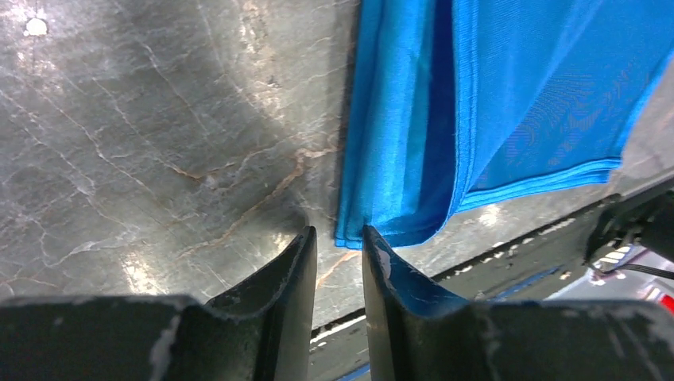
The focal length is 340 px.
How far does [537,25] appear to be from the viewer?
0.15 metres

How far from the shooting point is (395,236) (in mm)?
167

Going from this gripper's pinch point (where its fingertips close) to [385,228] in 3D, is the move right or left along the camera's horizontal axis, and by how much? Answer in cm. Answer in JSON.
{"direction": "right", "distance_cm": 2.2}

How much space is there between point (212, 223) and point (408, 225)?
89 millimetres

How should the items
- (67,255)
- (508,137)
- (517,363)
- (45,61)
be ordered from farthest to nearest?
(508,137)
(67,255)
(45,61)
(517,363)

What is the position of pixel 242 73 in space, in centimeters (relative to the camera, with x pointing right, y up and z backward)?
(-3.1, 3.7, -10.6)

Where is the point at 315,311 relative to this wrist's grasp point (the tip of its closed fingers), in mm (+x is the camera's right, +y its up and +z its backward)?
(-12, -46, -37)

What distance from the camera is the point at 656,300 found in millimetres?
732

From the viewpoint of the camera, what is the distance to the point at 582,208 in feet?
1.00

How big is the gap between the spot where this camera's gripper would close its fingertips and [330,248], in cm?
2.0

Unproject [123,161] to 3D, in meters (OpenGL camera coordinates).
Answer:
(-0.066, 0.009, -0.102)

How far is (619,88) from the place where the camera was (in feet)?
0.72

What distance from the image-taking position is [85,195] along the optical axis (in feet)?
0.34

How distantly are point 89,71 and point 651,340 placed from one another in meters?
0.12

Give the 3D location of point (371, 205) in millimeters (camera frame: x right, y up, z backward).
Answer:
(13, -6, -149)

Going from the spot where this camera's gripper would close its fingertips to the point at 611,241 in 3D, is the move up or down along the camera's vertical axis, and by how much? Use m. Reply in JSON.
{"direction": "down", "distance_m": 0.031}

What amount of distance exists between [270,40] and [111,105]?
0.05 meters

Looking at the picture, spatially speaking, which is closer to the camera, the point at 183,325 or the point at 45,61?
the point at 183,325

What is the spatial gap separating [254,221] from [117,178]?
49 mm

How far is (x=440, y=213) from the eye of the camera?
0.542 ft

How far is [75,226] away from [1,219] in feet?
0.05

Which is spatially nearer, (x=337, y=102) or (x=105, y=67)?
(x=105, y=67)

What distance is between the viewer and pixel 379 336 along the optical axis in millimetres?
85

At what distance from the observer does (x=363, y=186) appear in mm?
144

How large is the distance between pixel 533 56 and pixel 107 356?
0.19 meters

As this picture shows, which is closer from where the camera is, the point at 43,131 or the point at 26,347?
the point at 26,347

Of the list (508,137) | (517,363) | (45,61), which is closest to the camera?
(517,363)
